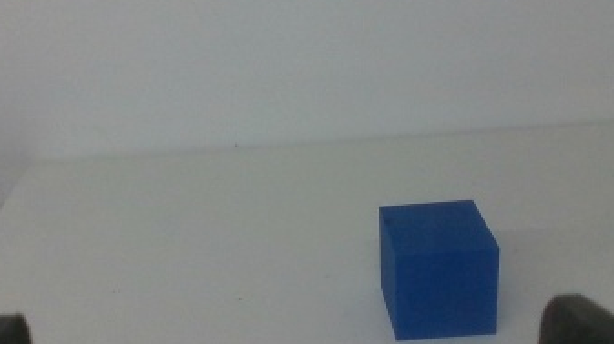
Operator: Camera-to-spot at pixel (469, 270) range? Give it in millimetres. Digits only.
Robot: 411
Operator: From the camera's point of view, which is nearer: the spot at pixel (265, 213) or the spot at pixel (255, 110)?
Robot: spot at pixel (265, 213)
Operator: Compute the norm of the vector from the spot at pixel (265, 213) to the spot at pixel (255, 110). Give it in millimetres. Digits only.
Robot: 118
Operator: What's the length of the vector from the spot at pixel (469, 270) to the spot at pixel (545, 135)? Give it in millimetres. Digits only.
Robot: 273
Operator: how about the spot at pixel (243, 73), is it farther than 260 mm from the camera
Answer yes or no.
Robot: yes
